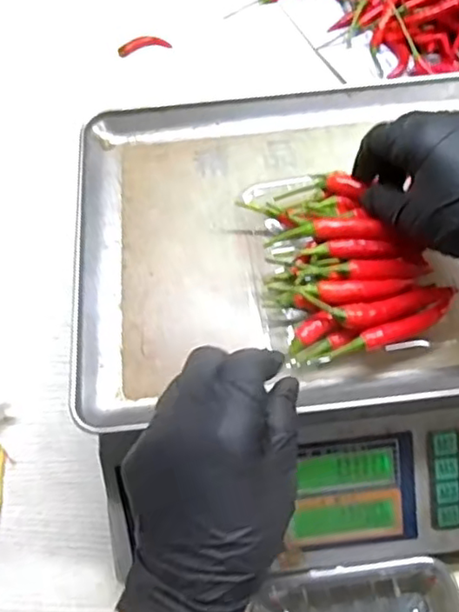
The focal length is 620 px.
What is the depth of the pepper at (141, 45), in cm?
64.1
